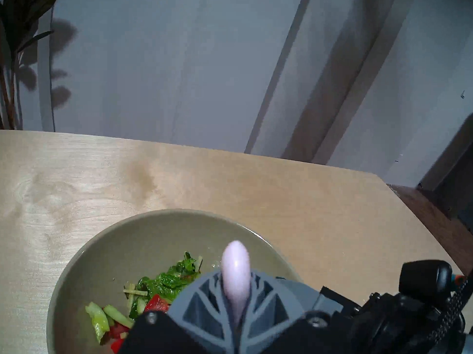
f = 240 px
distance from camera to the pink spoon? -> approximately 10.5 cm
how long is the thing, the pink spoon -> approximately 3.7 cm
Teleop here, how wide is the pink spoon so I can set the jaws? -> approximately 1.3 cm
